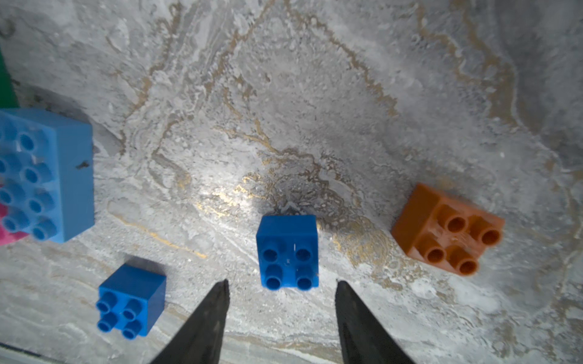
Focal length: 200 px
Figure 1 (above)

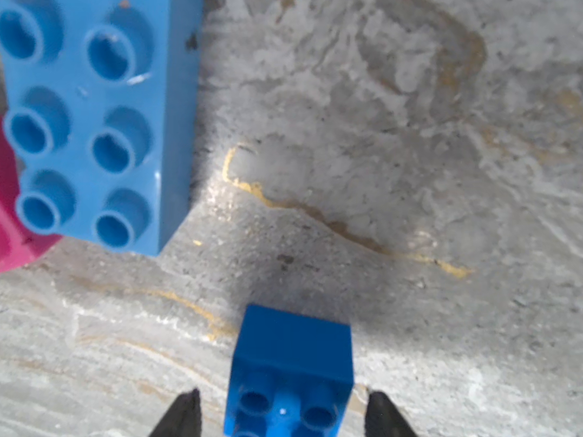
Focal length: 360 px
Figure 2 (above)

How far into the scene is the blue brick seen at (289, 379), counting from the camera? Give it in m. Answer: 0.09 m
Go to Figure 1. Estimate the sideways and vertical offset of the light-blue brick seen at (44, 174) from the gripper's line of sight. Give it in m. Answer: Left: 0.12 m / up: 0.04 m
